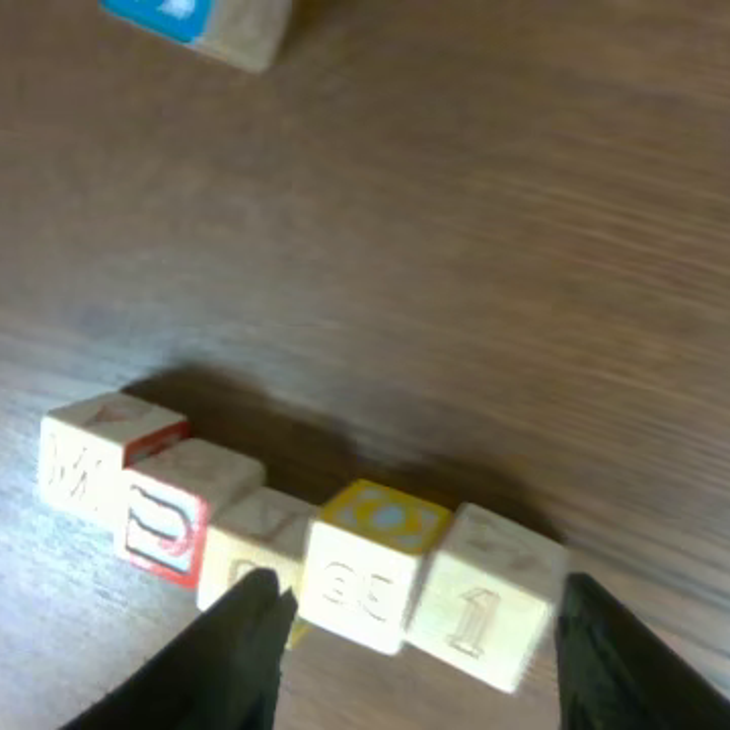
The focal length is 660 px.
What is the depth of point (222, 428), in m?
0.211
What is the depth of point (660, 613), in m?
0.175
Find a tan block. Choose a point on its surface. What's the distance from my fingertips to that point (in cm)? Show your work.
Where the fingertips would meet: at (414, 604), depth ≈ 9.5 cm
Tan block: at (491, 591), depth ≈ 15.7 cm
Forward = object depth - fingertip depth = 15.7 - 9.5 = 6.2 cm
Right of the fingertips ≈ 1.8 cm
Down from the fingertips ≈ 2.0 cm
Straight-line distance = √(forward² + right² + down²) = √(6.2² + 1.8² + 2.0²) = 6.8 cm
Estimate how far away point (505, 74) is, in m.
0.163
